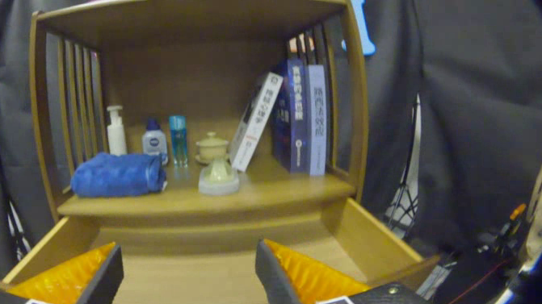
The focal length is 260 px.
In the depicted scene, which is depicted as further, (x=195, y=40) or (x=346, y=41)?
(x=195, y=40)

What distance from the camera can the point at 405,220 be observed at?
4.668 feet

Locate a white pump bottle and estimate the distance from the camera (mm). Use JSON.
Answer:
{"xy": [115, 131], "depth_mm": 553}

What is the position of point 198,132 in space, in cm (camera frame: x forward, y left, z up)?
(70.0, 19.7, 6.1)

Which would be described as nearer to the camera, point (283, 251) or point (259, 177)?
point (283, 251)

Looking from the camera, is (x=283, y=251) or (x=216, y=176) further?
(x=216, y=176)

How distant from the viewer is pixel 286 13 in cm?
46.3

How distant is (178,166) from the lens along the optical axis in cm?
62.1

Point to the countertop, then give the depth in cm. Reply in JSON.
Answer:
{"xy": [267, 193], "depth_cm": 46.0}

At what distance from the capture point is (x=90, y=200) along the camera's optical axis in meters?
0.37

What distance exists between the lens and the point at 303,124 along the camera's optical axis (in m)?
0.56

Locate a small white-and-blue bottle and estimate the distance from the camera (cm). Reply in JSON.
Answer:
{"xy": [154, 141], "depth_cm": 60.2}

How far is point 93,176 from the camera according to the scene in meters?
0.38

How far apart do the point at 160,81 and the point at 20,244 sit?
32.37 inches

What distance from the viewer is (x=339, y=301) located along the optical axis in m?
0.08

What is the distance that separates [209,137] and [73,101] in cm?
33.8

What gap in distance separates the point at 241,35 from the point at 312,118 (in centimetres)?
31.2

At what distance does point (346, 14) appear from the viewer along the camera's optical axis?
1.389 feet

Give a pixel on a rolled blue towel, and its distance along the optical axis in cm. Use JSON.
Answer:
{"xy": [118, 175], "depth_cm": 39.6}

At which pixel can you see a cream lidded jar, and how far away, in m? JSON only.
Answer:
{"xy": [212, 147], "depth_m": 0.613}

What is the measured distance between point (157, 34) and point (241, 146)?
35.3 cm

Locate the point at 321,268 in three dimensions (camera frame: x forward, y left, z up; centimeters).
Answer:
(11.7, -2.9, -6.4)
